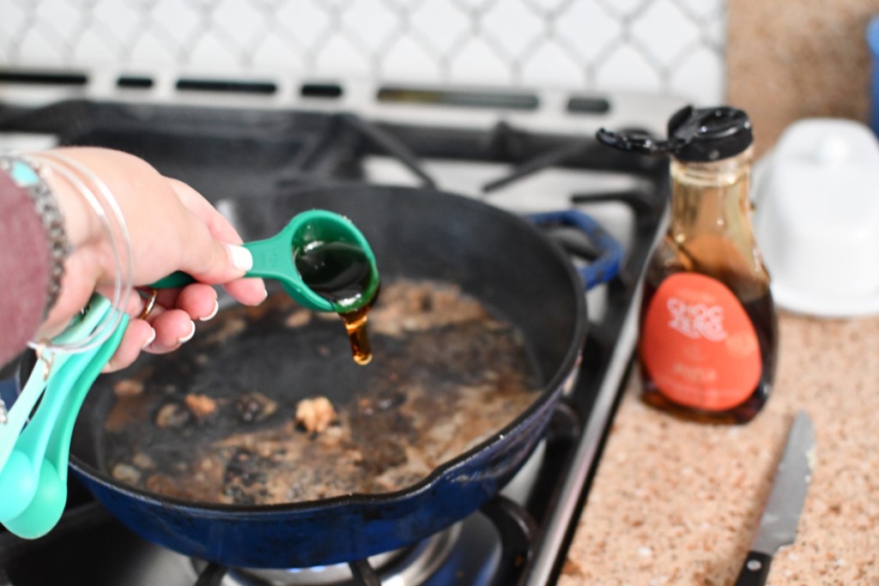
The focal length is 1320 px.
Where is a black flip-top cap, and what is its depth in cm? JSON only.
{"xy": [708, 134], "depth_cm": 61.8}
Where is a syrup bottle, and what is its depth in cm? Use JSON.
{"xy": [706, 275], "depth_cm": 66.3}
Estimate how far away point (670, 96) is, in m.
0.912
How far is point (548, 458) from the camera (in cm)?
70.5
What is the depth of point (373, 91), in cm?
97.9
